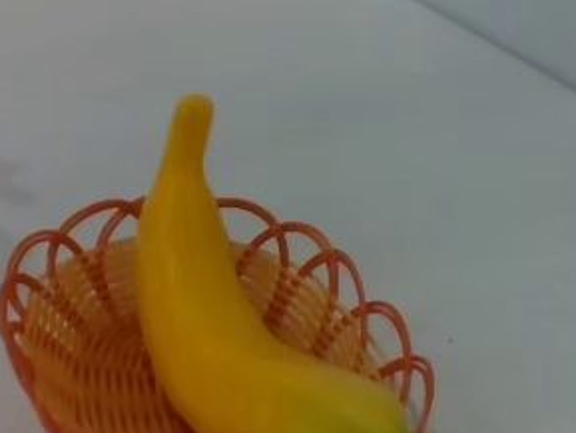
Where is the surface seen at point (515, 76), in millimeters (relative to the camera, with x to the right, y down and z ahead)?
(131, -81, 703)

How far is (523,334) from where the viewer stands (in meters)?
0.463

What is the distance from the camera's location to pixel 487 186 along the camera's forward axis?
575 millimetres

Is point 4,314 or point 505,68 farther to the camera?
point 505,68

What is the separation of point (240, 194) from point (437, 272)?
0.109 m

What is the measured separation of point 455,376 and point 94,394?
0.430 ft

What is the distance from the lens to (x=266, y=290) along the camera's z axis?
428 mm

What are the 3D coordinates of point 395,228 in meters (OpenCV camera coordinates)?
(0.048, 0.005, 0.537)

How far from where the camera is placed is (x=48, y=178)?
57.4cm

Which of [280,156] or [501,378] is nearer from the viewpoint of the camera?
[501,378]

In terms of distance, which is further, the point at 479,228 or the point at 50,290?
the point at 479,228

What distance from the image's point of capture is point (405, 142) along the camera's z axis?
61.8 cm

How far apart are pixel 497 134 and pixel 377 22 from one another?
17.9cm

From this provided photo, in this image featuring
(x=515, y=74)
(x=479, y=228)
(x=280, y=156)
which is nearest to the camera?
(x=479, y=228)

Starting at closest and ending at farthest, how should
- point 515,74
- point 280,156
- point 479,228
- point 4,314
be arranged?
point 4,314 → point 479,228 → point 280,156 → point 515,74

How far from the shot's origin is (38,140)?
2.011 feet

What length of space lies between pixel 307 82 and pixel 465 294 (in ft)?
0.771

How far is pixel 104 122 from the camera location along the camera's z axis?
2.082ft

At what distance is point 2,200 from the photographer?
554 mm

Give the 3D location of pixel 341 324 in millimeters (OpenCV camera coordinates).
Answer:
(19, 37, 417)

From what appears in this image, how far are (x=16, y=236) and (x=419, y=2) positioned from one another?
1.276 feet

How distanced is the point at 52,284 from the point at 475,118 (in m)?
0.303

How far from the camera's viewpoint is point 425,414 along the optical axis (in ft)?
1.294
